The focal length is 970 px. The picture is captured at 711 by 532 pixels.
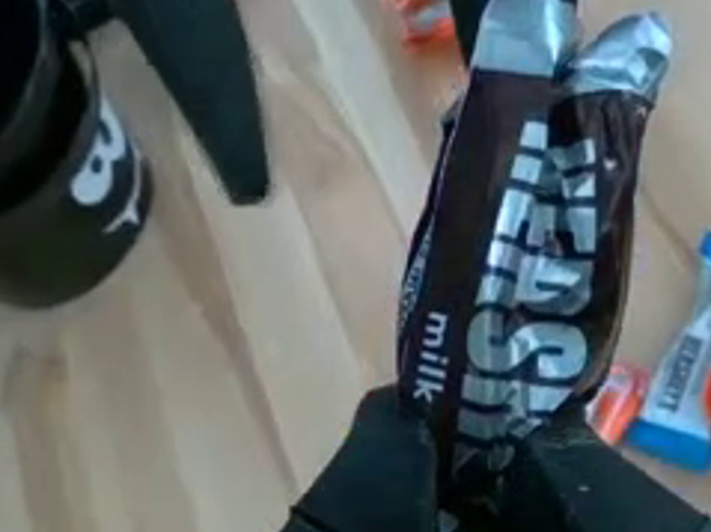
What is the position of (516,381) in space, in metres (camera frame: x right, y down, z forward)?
(0.016, 0.012, 0.097)

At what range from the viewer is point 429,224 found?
4.02 inches

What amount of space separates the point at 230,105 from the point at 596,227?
41 millimetres

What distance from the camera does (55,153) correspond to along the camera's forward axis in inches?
16.67

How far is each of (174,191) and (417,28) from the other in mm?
149

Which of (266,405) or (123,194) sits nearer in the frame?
(266,405)

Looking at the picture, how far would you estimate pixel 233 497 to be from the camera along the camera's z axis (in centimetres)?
41.2

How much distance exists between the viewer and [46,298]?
485mm

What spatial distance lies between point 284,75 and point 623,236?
42.7cm

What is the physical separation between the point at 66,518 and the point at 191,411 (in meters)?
0.07

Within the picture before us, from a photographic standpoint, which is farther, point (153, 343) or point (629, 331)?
point (153, 343)

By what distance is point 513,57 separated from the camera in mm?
103

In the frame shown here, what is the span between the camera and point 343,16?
517 millimetres

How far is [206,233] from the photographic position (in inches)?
18.98

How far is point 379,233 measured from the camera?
1.465ft

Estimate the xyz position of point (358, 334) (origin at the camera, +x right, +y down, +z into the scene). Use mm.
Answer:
(2, 30, 427)

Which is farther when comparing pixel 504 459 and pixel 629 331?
pixel 629 331
